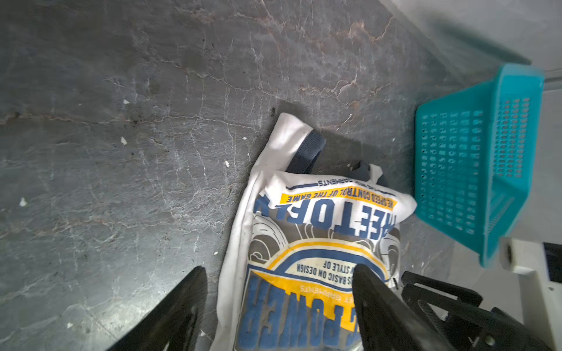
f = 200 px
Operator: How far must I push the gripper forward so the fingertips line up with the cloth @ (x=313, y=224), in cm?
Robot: I'd say 6.9 centimetres.
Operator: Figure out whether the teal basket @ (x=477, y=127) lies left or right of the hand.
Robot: right
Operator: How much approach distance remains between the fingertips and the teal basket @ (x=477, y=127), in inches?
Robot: The teal basket @ (x=477, y=127): 7.2 inches.
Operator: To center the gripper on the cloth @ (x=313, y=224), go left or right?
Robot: Hmm, right.
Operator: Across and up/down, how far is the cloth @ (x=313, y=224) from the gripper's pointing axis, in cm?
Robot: The gripper should go 3.0 centimetres to the right and 2.8 centimetres down.
